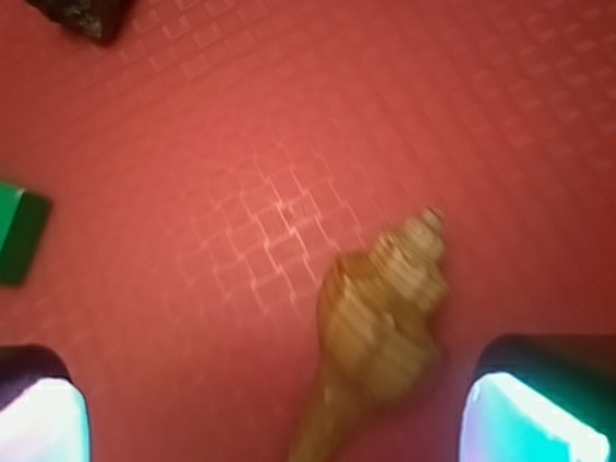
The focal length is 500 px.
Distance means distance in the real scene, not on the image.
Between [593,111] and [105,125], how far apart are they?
150 mm

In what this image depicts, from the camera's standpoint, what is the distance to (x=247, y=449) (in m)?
0.140

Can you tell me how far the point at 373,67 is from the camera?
0.507 feet

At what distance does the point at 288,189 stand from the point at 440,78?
0.057 meters

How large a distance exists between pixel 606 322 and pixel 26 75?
0.197 m

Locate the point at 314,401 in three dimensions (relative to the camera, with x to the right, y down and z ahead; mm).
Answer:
(2, 44, 132)

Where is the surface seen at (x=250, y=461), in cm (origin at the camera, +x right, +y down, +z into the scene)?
(-1.6, 6.4, 13.9)

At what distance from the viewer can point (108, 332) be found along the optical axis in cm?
14.8

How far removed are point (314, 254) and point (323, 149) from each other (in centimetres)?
3.2

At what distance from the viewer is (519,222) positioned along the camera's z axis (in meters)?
0.145

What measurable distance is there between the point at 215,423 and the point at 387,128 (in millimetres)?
99

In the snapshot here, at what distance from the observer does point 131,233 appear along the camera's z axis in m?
0.152

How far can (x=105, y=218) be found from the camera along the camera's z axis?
0.503ft

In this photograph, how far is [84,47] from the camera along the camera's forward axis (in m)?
0.163

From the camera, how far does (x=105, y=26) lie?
0.155 meters

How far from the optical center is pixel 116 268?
0.494ft

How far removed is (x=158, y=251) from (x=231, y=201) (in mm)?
27

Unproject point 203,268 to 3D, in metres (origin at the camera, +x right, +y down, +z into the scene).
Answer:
(-0.031, 0.011, 0.149)
